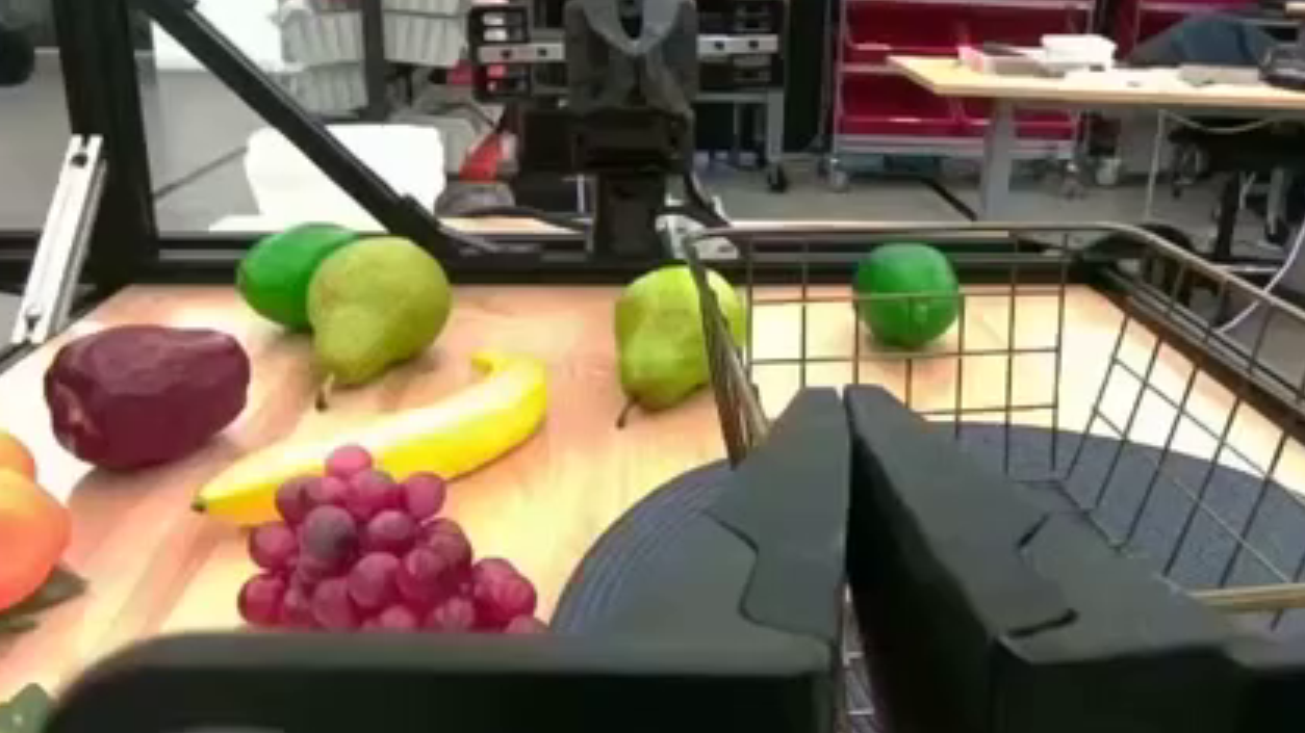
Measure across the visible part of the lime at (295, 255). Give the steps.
Physical size ≈ 6.6 cm
Edges: (263, 316), (313, 222)
Apparent size = sqrt((313 - 263)^2 + (316 - 222)^2) = 106 px
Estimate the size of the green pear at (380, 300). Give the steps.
Physical size ≈ 7.7 cm
Edges: (317, 332), (442, 270)
Apparent size = sqrt((442 - 317)^2 + (332 - 270)^2) = 140 px
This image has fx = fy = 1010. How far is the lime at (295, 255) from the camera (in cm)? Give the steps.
Depth = focal length * physical size / apparent size = 1010 * 6.6 / 106 = 62.9 cm
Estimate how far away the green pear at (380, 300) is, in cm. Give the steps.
Depth = focal length * physical size / apparent size = 1010 * 7.7 / 140 = 55.5 cm
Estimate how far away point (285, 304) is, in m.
0.61
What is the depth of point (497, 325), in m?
0.67
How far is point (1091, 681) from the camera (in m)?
0.05
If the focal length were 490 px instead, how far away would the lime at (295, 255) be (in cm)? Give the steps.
Depth = focal length * physical size / apparent size = 490 * 6.6 / 106 = 30.5 cm
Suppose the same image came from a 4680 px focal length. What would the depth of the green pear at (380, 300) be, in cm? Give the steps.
Depth = focal length * physical size / apparent size = 4680 * 7.7 / 140 = 257.4 cm
